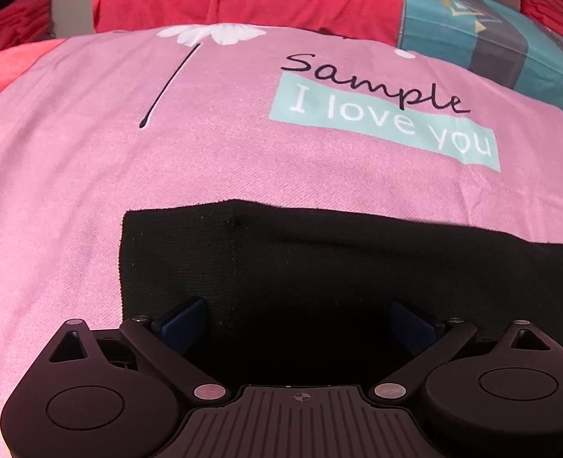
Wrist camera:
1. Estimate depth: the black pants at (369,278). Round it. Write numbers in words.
Fifteen centimetres
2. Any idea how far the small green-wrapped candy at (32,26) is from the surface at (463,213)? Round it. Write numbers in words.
Not visible
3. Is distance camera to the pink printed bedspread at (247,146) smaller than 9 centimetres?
No
